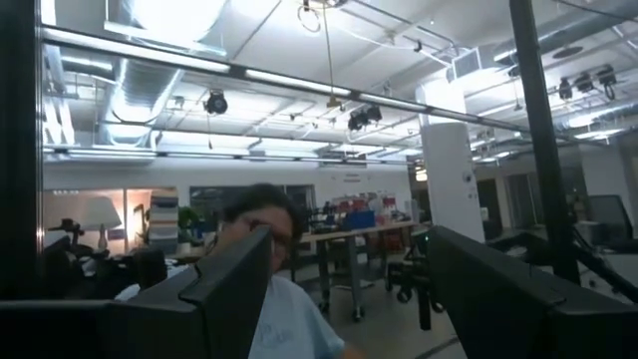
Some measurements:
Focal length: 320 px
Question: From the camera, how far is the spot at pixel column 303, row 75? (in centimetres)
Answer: The depth is 359.1 centimetres.

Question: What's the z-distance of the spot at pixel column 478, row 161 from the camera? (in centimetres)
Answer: It's 453.8 centimetres away.

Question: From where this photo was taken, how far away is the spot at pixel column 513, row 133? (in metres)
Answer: I'd estimate 4.574 metres.

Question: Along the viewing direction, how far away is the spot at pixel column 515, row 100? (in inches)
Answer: The spot at pixel column 515, row 100 sits about 178.5 inches away.

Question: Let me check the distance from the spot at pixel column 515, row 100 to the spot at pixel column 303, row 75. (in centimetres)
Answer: Close to 309.5 centimetres.

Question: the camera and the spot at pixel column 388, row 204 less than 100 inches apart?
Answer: Nope.

